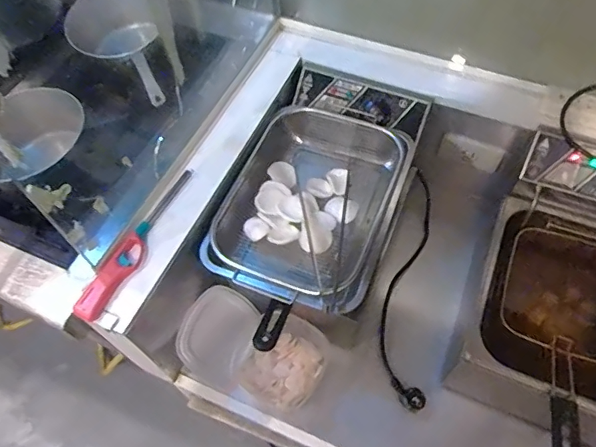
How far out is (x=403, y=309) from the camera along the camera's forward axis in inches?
35.90

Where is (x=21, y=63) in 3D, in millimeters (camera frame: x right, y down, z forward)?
(-571, -330, 994)

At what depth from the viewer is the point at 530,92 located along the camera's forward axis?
0.813 metres

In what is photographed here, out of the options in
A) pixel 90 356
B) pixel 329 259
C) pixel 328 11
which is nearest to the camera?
pixel 329 259

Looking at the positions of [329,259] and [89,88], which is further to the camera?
[89,88]

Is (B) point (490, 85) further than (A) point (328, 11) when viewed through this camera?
No

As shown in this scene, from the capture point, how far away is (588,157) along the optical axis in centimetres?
78.2

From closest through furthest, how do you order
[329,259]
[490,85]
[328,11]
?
1. [329,259]
2. [490,85]
3. [328,11]

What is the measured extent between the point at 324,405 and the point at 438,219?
43.5 centimetres

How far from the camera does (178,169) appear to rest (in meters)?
0.777

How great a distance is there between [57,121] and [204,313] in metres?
0.431

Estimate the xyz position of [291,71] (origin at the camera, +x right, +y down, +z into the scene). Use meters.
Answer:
(-0.013, -0.286, 0.898)

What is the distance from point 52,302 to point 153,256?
0.667ft

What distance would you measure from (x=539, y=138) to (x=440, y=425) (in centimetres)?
51.8

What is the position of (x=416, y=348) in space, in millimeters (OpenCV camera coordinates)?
(217, 228, 869)

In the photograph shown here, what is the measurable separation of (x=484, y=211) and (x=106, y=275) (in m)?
0.714

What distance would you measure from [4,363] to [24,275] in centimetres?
107.2

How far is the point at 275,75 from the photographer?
34.88 inches

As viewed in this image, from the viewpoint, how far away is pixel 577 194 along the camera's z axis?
0.794m

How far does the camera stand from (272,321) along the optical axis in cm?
70.9

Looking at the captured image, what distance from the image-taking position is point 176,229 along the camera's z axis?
0.723 m

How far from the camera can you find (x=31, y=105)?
82.4cm
